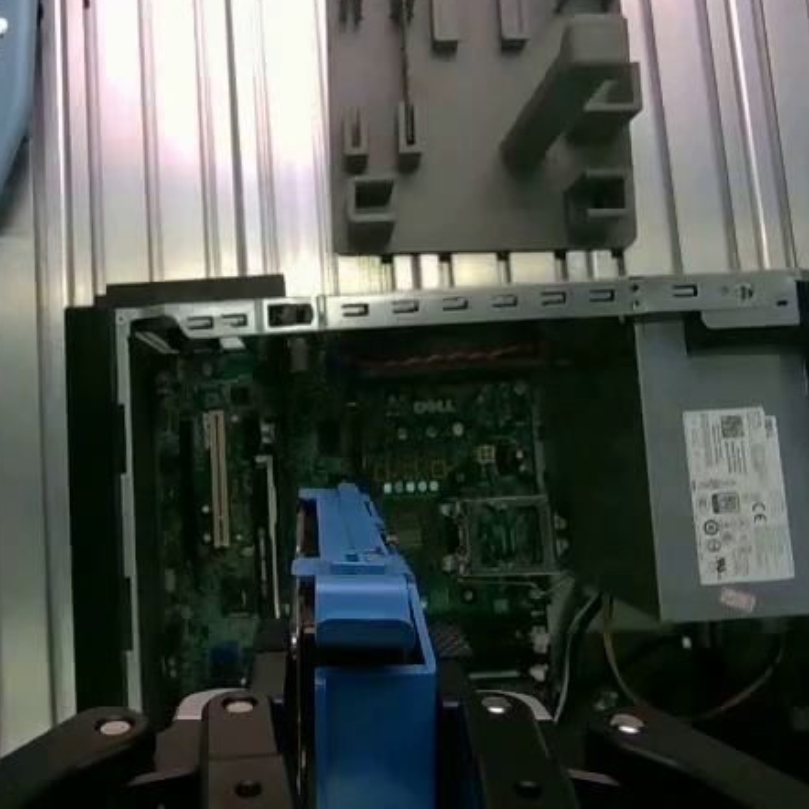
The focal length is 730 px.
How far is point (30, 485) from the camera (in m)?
0.490
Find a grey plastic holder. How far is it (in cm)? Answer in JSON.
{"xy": [487, 77], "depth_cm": 50.0}
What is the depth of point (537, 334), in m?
0.332
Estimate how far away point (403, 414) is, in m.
0.474
